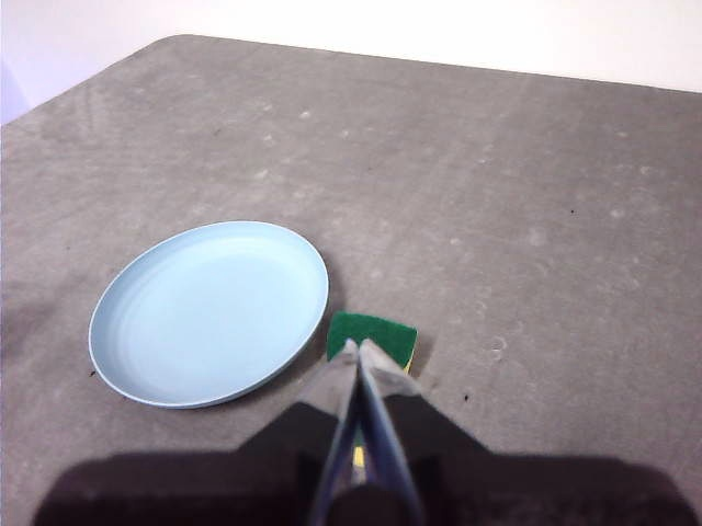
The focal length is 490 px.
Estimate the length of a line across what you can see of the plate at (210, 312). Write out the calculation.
True size ~ 19.5 cm
Edges: (89, 348), (329, 283)
Apparent size = sqrt((329 - 89)**2 + (348 - 283)**2) = 249 px
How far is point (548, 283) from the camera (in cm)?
42.5
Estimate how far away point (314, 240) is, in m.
0.494
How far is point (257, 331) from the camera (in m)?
0.413
